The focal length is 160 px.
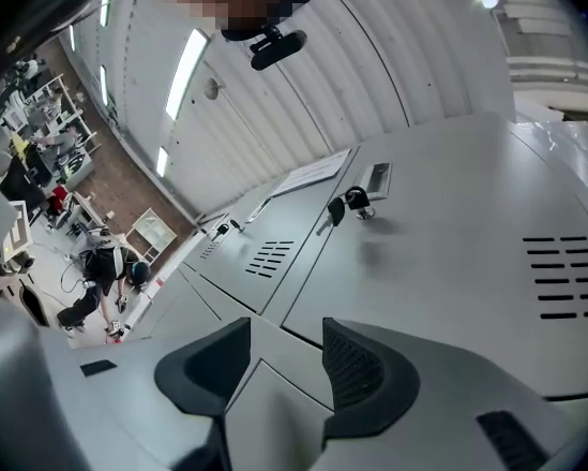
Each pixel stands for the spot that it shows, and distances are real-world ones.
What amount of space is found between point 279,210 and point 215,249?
0.193 m

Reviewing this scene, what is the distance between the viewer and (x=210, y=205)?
3624mm

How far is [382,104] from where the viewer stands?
0.939 m

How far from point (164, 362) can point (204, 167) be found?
329.5 cm

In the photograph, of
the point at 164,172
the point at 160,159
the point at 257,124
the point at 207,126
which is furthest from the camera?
the point at 164,172

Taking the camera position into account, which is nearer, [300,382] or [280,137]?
[300,382]

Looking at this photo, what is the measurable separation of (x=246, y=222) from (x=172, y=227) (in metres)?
4.638

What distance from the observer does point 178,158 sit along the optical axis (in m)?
2.737

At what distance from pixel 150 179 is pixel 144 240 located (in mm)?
1666

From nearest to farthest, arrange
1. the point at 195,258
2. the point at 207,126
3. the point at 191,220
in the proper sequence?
the point at 195,258 < the point at 207,126 < the point at 191,220

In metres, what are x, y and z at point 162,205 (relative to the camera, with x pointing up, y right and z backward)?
(0.840, -3.547, -3.580)

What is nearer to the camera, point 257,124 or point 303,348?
point 303,348

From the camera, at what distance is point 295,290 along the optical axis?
0.474ft

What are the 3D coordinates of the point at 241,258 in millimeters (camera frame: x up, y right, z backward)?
(-37, -87, -258)

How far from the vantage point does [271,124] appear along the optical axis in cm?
149.2

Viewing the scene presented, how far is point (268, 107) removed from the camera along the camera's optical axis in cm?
135.1

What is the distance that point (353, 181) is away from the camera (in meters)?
0.230

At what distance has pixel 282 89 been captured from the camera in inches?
45.50

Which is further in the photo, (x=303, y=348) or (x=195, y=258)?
(x=195, y=258)

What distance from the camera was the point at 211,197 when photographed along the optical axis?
334.6 cm

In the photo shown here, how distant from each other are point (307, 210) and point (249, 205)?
318 millimetres

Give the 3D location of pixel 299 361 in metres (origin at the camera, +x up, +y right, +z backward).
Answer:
(-0.085, 0.004, -0.092)

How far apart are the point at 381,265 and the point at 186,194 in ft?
15.935
